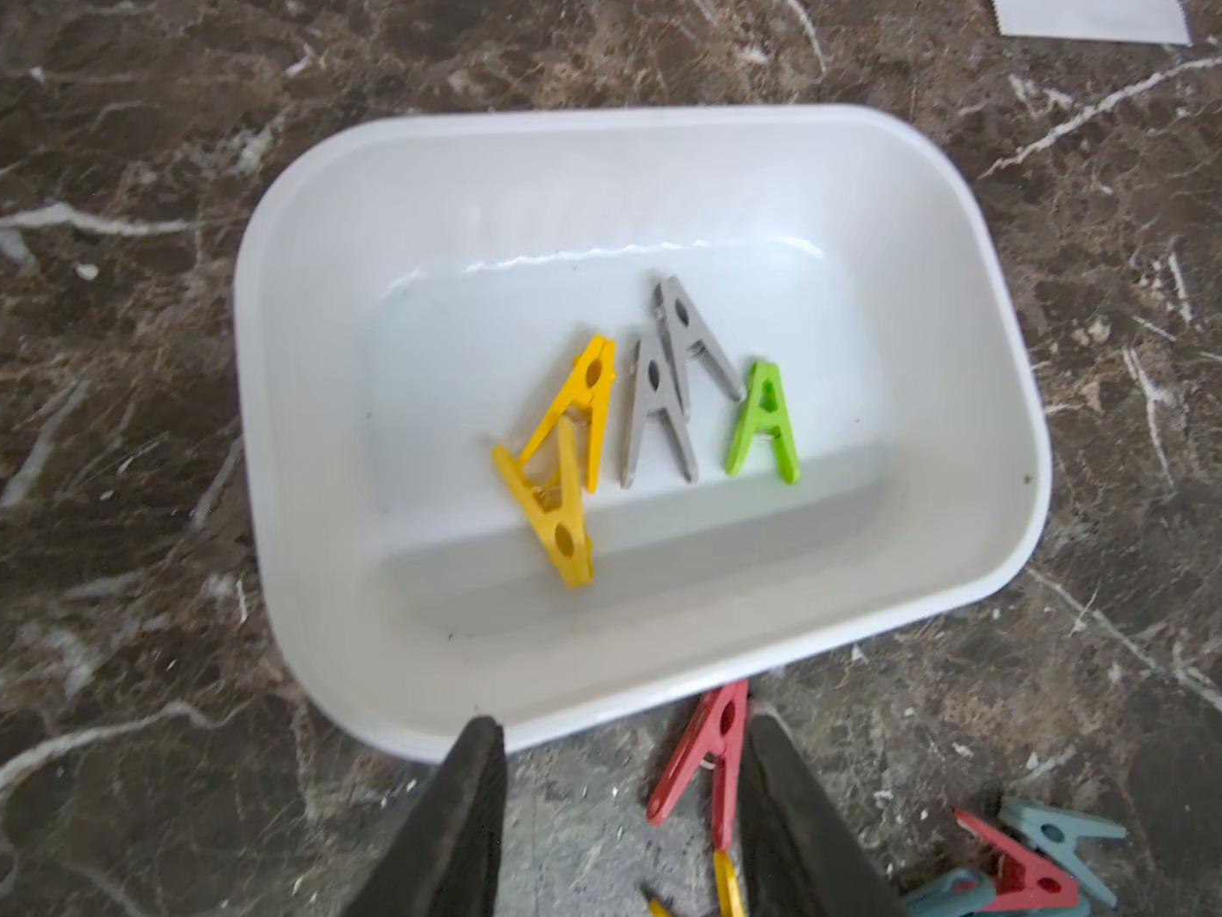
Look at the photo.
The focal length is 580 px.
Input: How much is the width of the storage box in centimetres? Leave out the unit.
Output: 16.3
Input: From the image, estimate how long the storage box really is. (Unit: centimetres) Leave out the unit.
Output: 24.5
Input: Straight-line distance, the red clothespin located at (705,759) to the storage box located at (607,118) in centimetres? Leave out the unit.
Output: 21.0
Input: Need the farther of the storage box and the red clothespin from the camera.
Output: red clothespin
